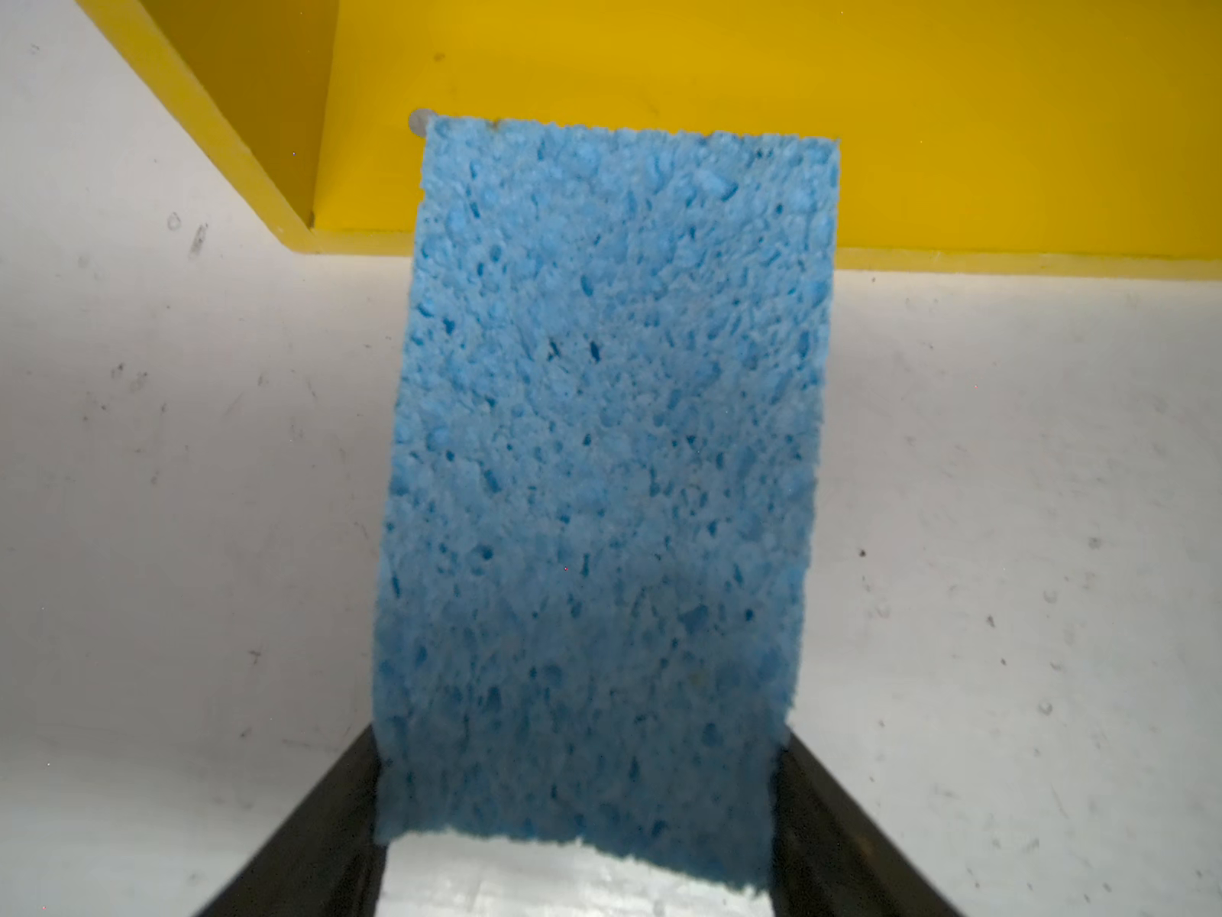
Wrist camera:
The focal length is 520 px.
Of the light blue sponge and the shelf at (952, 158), the camera is closer to the light blue sponge.
A gripper closing on the light blue sponge needs an opening of about 71mm.
The Euclidean distance from the shelf to the light blue sponge at (602, 476) measures 167mm.
